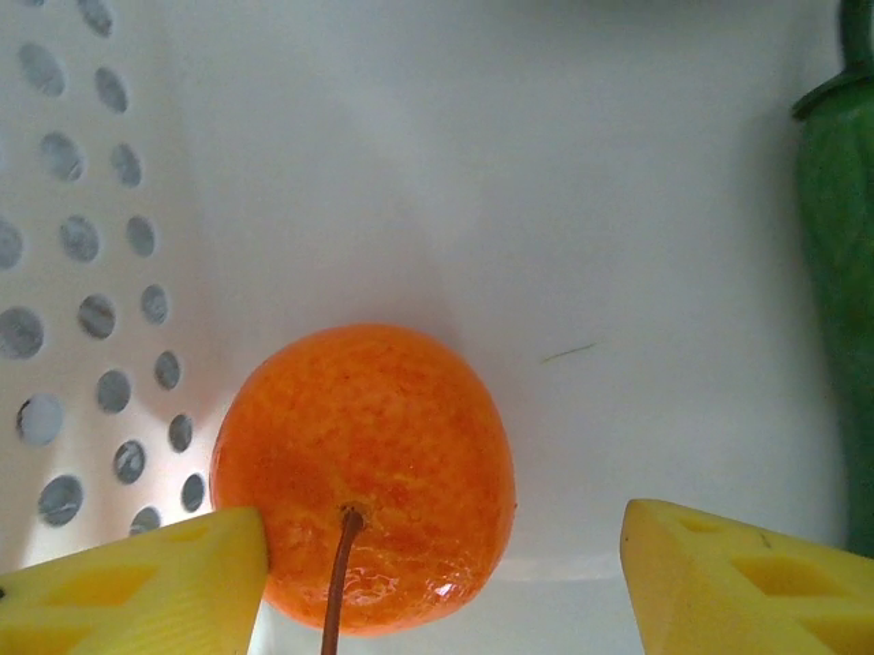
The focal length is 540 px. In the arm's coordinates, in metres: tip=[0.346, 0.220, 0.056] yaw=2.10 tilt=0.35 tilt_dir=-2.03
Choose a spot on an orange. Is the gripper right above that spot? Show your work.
Orange: at (362, 464)
Spot straight below the gripper: (447, 523)
Gap right in the image ~ -0.014 m
Gap up in the image ~ 0.012 m
Image right, in the arm's axes = (cos(yaw), sin(yaw)) = (cos(2.10), sin(2.10)) = (-0.505, 0.863)
Image up, in the arm's axes = (-sin(yaw), cos(yaw)) = (-0.863, -0.505)
Move = gap right * image right + gap up * image up = -0.014 * (-0.505, 0.863) + 0.012 * (-0.863, -0.505) = (-0.003, -0.018) m
Target = tip + move = (0.346, 0.220) + (-0.003, -0.018) = (0.343, 0.202) m
Distance to move = sqrt((-0.003)**2 + (-0.018)**2) = 0.018 m
Lined up (within 0.02 m)? 0.018 < 0.02, so yes
